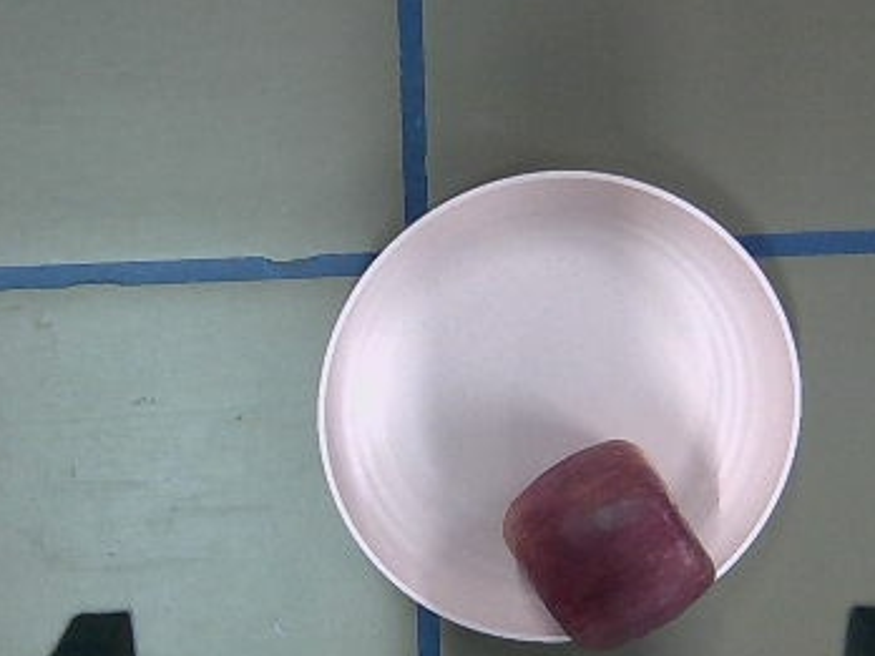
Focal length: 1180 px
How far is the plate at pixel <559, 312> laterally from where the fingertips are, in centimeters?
Roughly 4.6 centimeters right for the plate at pixel <559, 312>.
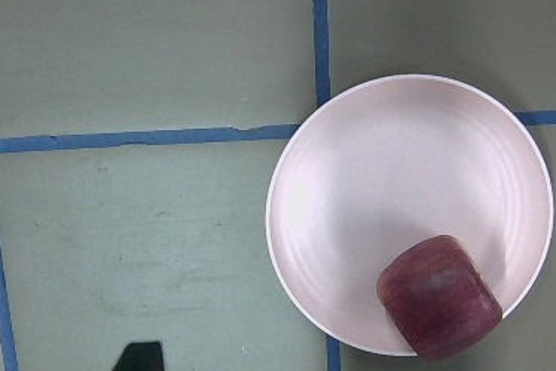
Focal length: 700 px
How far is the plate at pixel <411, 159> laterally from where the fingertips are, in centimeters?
Roughly 4.3 centimeters right for the plate at pixel <411, 159>.
